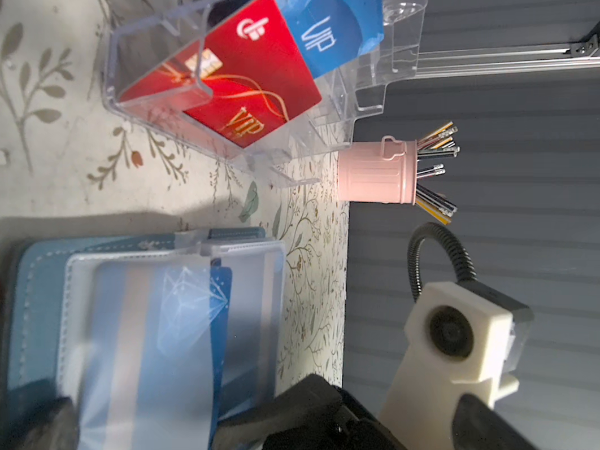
(1) If the left half of the photo were blacked out, could you still see the credit cards at pixel (188, 319)?
Solution: no
(2) If the photo were read like a map with north at the top, which of the credit cards at pixel (188, 319) or the red VIP card at pixel (237, 78) would be further south?
Solution: the credit cards
(3) Which side of the card holder at pixel (37, 272) would you tap to send it toward the middle of the picture, right or left?
Solution: left
